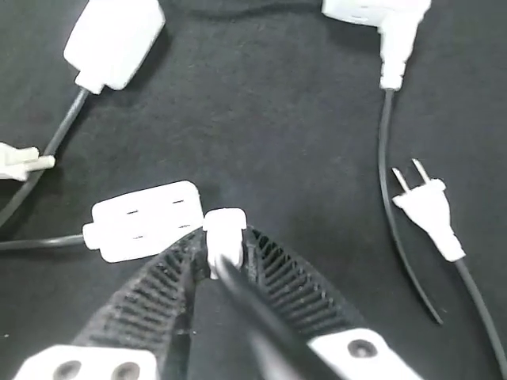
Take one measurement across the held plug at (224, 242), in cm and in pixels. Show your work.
Actual span ~ 1.2 cm
Edge pixels: (207, 245), (242, 240)
Span in pixels = sqrt((242 - 207)**2 + (245 - 240)**2) = 35 px
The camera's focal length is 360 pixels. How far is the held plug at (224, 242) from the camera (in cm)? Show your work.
Depth = focal length * actual span / span in pixels = 360 * 1.2 / 35 = 12.3 cm
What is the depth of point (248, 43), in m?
0.20
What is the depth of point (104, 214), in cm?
17.3
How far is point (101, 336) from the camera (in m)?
0.08
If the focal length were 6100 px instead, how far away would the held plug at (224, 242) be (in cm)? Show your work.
Depth = focal length * actual span / span in pixels = 6100 * 1.2 / 35 = 209.1 cm
